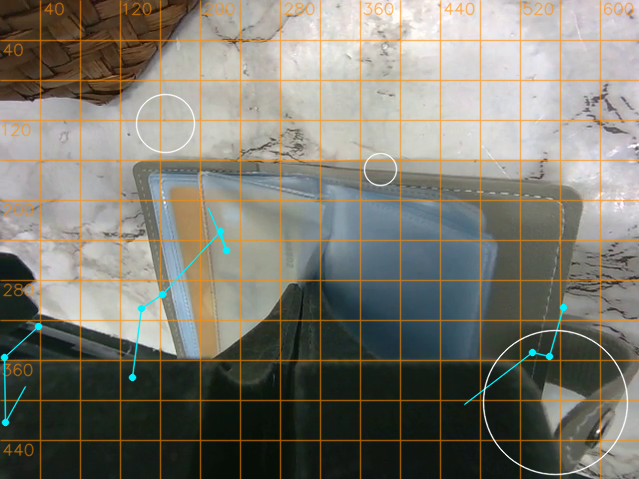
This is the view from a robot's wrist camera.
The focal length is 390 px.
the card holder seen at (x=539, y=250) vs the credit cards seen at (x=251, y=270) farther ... The credit cards
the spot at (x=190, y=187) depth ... 15.5 cm
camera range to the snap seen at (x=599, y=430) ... 11.7 cm
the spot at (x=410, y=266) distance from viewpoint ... 12.0 cm
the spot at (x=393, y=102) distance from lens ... 11.7 cm
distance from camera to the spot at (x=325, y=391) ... 3.2 cm
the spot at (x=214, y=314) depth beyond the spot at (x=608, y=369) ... 5.9 cm
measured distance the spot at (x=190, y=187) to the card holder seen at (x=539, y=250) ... 12.5 cm
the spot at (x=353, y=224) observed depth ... 12.5 cm
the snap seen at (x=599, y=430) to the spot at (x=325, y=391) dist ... 12.7 cm
